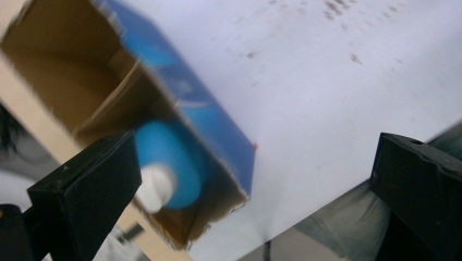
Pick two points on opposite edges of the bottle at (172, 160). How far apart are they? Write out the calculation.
Actual span ≈ 7.7 cm
Edges: (172, 123), (174, 207)
Apparent span = √((174 − 172)² + (207 − 123)²) = 84 px
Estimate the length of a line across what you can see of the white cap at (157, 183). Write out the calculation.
Actual span ≈ 3.6 cm
Edges: (152, 212), (161, 164)
Apparent span = √((161 − 152)² + (212 − 164)²) = 49 px
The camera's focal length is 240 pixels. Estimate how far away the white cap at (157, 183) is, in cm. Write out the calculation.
Depth = focal length × actual span ÷ apparent span = 240 × 3.6 ÷ 49 = 17.6 cm
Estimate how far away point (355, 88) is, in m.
0.33
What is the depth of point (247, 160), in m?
0.28
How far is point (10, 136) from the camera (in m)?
1.01
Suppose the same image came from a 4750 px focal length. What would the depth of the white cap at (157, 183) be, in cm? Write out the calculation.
Depth = focal length × actual span ÷ apparent span = 4750 × 3.6 ÷ 49 = 349.0 cm
